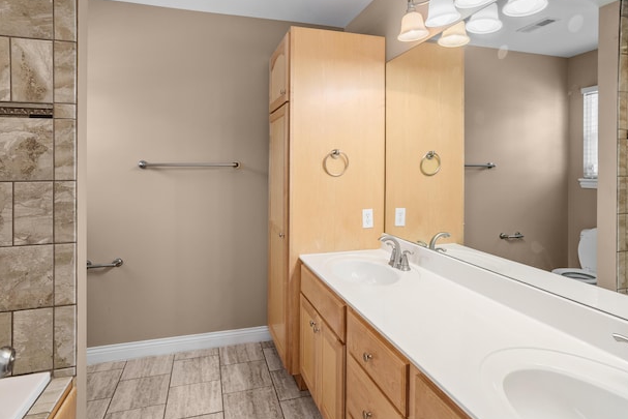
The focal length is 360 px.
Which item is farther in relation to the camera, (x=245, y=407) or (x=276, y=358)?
(x=276, y=358)

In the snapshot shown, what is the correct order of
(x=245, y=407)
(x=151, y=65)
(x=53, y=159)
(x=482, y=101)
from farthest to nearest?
(x=151, y=65)
(x=245, y=407)
(x=482, y=101)
(x=53, y=159)

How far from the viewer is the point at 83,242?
4.32 feet

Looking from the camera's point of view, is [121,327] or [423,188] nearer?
[423,188]

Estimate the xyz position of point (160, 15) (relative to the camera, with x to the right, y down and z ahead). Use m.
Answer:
(-1.05, -1.33, 2.45)

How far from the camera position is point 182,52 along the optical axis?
2502 mm

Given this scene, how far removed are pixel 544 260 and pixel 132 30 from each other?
270 cm

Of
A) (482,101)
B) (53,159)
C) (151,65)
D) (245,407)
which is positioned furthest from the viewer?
(151,65)

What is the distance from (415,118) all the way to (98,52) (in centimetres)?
207

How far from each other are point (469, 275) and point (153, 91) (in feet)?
7.42

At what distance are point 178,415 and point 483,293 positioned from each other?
1.68m

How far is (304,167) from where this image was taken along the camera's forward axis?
2108 mm

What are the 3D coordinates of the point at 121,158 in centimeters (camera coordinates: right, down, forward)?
(-130, -34, 242)

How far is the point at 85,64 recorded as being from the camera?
1.32 meters

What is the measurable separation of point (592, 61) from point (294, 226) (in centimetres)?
150

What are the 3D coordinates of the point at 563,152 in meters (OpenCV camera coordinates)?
(0.84, -0.19, 1.22)

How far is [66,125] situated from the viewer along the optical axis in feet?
3.94

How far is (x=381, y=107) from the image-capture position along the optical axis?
2231 millimetres

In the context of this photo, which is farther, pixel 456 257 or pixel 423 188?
pixel 423 188

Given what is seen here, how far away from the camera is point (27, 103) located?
1.17 meters

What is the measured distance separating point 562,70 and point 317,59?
1.27 meters

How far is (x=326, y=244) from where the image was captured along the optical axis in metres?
2.18

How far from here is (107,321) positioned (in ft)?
8.15
